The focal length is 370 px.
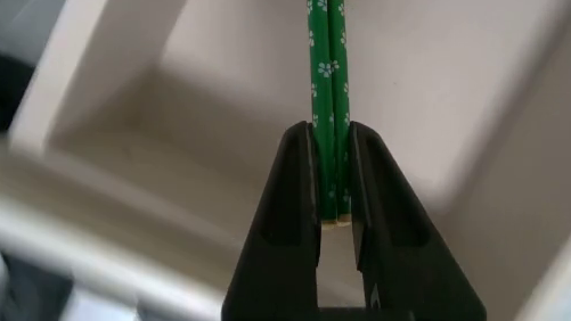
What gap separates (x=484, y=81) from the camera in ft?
1.129

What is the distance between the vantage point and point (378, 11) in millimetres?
331

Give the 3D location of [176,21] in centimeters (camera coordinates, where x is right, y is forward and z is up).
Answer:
(-9.7, 33.0, 12.5)

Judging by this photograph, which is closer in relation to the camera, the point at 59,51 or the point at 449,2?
the point at 59,51

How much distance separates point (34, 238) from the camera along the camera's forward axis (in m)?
0.193

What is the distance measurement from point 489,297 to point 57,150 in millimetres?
319

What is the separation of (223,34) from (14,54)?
1.049ft

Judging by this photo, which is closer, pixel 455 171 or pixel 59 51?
pixel 59 51

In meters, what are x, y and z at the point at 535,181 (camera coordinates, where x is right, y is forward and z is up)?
(0.199, 0.285, -0.017)

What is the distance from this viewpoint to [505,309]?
259 millimetres

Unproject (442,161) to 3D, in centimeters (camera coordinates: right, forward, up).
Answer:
(15.7, 36.3, 0.0)

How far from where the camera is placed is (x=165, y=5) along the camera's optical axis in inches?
11.58

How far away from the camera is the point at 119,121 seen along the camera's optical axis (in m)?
0.319

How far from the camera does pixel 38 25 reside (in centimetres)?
47.4

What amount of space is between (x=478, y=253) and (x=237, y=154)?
0.759ft

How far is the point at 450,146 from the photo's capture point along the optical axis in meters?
0.360

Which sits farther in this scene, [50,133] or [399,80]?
[399,80]

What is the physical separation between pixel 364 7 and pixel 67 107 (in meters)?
0.252

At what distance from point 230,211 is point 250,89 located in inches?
4.71

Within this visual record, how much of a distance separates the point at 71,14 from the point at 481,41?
333 millimetres

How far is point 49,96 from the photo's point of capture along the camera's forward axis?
0.219 meters
